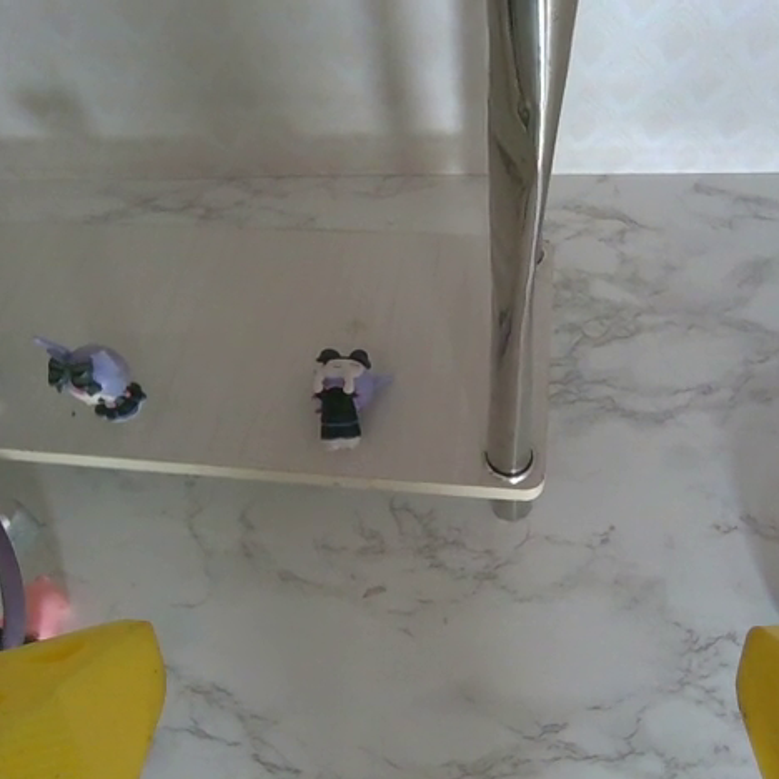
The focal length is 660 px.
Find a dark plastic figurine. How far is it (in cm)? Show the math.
Position in the image: (92, 373)
Opposite edges: (74, 397), (104, 347)
Span in pixels = sqrt((104 - 74)**2 + (397 - 347)**2) = 58 px
True span ~ 3.5 cm
Depth = focal length * true span / span in pixels = 660 * 3.5 / 58 = 39.8 cm
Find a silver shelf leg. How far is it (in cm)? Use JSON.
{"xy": [530, 29], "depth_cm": 16.1}
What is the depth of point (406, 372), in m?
0.417
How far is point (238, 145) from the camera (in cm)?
59.9
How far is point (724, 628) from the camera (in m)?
0.385
